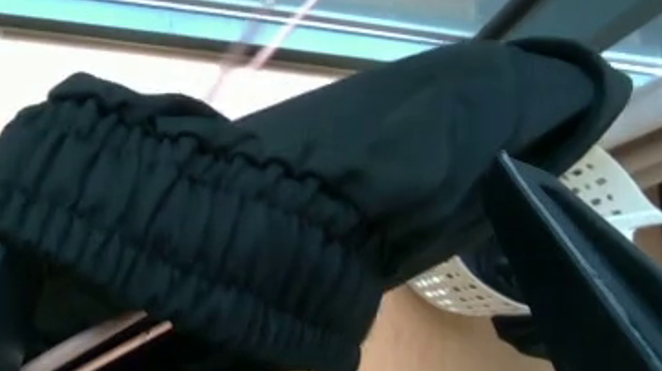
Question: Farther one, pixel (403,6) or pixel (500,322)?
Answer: pixel (403,6)

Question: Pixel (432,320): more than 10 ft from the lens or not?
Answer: no

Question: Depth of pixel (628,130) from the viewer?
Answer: approximately 4.3 ft

